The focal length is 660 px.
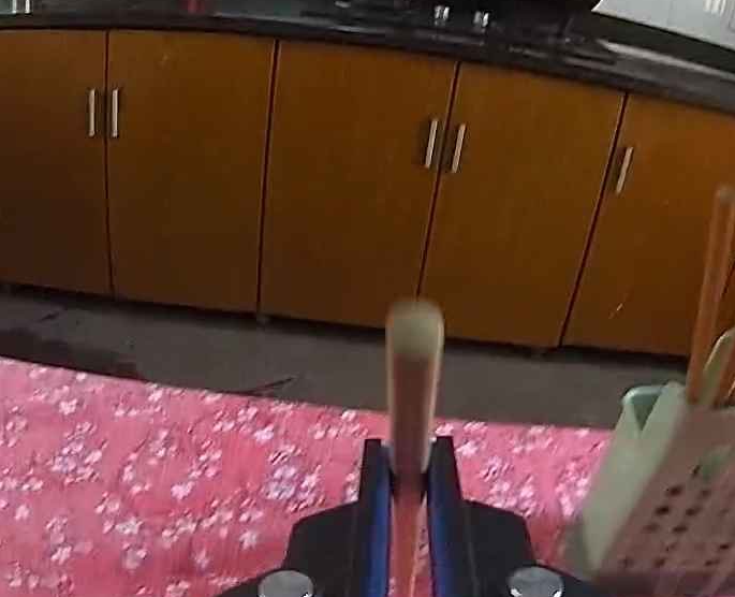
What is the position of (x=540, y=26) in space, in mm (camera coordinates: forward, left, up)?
(1457, -409, 657)

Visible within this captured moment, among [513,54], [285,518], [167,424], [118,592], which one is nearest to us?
[118,592]

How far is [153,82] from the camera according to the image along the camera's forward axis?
130.4 centimetres

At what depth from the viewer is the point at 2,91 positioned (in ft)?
4.303

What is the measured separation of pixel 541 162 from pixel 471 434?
1069 mm

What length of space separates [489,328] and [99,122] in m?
1.034

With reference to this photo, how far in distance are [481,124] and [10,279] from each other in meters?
1.242

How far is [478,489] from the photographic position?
1.243ft

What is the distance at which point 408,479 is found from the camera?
110 mm

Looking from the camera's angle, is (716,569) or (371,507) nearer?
(371,507)

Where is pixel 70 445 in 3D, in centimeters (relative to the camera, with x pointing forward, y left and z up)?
(36.3, 18.0, -8.7)

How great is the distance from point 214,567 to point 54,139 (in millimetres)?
1337

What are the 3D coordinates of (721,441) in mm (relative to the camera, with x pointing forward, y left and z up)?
(251, -152, -62)

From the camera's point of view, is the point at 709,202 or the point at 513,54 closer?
the point at 513,54

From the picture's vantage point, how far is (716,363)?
242 millimetres

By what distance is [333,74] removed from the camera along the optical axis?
1.294m

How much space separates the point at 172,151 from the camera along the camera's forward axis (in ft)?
4.532

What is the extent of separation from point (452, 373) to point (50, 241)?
3.405ft

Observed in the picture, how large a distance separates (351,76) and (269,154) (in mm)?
241

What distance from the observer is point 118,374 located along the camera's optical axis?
55.40 inches

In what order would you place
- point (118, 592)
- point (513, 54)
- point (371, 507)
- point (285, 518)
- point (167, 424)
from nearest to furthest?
point (371, 507) < point (118, 592) < point (285, 518) < point (167, 424) < point (513, 54)

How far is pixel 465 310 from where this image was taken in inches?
61.52
